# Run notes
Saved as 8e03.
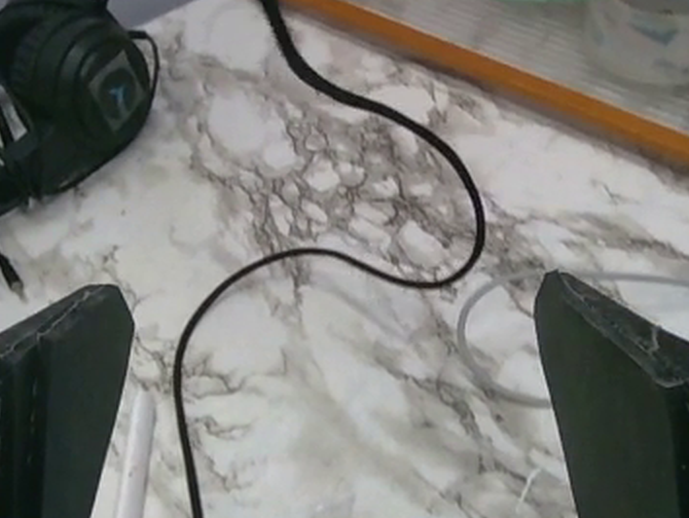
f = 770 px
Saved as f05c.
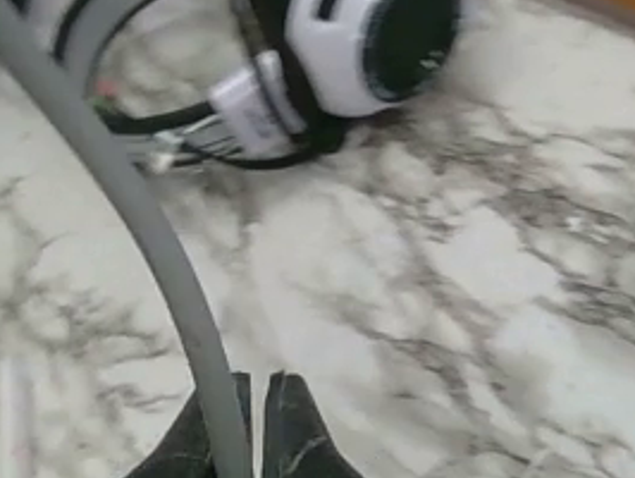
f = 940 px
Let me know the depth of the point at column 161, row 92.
Around 51.4 centimetres
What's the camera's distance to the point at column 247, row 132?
Around 43.4 centimetres
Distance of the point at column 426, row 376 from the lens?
Around 37.3 centimetres
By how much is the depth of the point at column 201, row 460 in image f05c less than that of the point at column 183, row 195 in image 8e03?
43.1 centimetres
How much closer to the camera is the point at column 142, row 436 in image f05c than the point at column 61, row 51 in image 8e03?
13.0 centimetres
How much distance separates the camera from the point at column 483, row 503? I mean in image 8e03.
Around 36.5 centimetres
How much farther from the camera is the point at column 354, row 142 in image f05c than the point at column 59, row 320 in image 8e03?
34.2 centimetres
